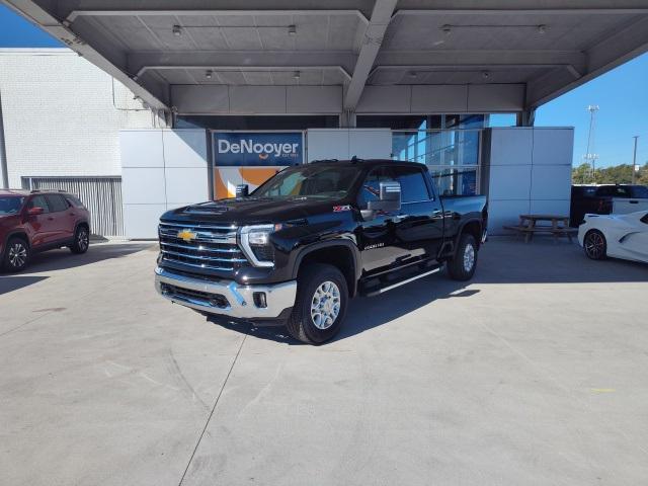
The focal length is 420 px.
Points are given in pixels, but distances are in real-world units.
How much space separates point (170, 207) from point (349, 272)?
1036 cm

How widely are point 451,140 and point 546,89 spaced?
10.9 ft

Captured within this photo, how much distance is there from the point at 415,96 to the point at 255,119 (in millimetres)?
5643

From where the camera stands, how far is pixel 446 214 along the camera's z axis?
6.56m

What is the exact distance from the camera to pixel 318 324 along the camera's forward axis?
4402 millimetres

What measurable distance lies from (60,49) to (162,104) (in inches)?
172

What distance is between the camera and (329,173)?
18.0ft

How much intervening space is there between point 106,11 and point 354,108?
7.99 meters

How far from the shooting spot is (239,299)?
3.91 metres

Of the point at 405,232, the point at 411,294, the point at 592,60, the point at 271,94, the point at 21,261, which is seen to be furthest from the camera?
the point at 271,94

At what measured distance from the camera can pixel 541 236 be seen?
14086 millimetres

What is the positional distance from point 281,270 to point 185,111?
1228cm

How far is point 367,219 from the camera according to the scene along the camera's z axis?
4.87m

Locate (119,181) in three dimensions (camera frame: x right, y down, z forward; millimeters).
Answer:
(-7297, -2191, 15164)

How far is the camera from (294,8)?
864cm

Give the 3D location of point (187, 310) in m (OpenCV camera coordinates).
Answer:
(-1.86, 0.92, 5.79)

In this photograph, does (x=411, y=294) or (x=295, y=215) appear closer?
(x=295, y=215)

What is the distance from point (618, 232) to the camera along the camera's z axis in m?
8.98

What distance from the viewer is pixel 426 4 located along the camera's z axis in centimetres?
880

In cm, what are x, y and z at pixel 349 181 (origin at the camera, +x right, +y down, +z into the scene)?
(31, -74, 511)

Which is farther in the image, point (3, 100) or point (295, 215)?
point (3, 100)

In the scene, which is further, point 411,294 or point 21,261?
point 21,261

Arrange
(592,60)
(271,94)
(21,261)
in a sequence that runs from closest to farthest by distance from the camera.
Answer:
(21,261), (592,60), (271,94)
